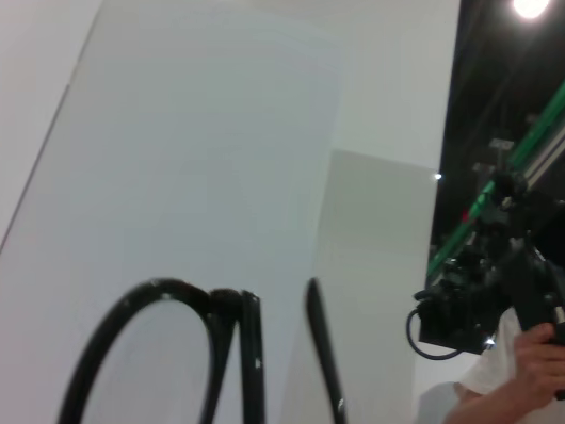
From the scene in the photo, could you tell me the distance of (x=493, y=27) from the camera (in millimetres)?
3860

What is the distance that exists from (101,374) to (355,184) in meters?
1.297

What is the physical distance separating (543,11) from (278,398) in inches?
135.51

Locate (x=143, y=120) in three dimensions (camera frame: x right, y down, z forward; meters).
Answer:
(-0.201, -0.132, 0.937)

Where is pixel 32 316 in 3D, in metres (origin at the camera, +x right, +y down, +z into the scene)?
(-0.322, 0.135, 0.835)

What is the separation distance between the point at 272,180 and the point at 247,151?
5.6 centimetres

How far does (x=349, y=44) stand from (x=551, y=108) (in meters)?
1.994

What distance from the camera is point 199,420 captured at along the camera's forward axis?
81.3 cm

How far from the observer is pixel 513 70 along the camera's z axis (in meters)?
4.204

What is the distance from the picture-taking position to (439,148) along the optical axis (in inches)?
82.87

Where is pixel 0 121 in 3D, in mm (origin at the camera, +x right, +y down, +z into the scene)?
(-342, -109, 786)

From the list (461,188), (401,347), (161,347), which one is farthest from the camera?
(461,188)

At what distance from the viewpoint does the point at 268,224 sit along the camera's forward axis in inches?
36.01

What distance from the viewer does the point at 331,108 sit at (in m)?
0.994

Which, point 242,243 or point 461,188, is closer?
point 242,243

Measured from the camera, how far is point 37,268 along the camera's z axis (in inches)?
33.73

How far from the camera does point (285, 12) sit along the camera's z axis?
2187 mm

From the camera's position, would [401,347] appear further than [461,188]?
No

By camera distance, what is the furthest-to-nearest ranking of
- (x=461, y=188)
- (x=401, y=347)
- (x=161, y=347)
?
1. (x=461, y=188)
2. (x=401, y=347)
3. (x=161, y=347)

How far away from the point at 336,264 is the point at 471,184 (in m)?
4.003

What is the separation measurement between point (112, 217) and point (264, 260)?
218 mm

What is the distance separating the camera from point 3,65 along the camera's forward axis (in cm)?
75.5

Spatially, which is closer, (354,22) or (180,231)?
(180,231)
